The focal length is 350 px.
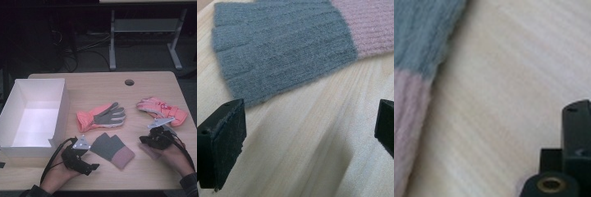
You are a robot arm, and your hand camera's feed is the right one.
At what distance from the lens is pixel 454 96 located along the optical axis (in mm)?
143

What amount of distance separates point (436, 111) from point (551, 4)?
0.218 ft

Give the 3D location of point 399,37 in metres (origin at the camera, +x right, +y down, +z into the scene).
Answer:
(-0.036, -0.024, 0.149)

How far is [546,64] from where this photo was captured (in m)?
0.139

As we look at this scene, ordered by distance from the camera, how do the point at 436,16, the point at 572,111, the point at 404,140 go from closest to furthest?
1. the point at 572,111
2. the point at 404,140
3. the point at 436,16

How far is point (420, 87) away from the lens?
5.32 inches

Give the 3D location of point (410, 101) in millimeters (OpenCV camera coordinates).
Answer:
(-28, 1, 131)

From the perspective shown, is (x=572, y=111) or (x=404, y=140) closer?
(x=572, y=111)

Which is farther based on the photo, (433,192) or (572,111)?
(433,192)

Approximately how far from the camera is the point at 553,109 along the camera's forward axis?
0.130 m

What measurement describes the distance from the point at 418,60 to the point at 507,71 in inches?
1.32

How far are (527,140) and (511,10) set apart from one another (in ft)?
0.197

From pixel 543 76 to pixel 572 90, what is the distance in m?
0.013

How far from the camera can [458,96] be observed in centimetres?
14.2

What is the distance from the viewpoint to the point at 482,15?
15.6 cm

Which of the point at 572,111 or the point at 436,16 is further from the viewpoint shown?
the point at 436,16

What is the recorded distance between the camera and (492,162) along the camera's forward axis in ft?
0.419

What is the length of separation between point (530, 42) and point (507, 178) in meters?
0.057

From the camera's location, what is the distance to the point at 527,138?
12.8cm

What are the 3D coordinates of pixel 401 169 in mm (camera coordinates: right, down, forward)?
(-29, 23, 122)

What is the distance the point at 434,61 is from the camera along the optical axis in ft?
0.462

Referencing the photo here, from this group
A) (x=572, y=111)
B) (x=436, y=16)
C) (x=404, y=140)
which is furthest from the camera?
(x=436, y=16)
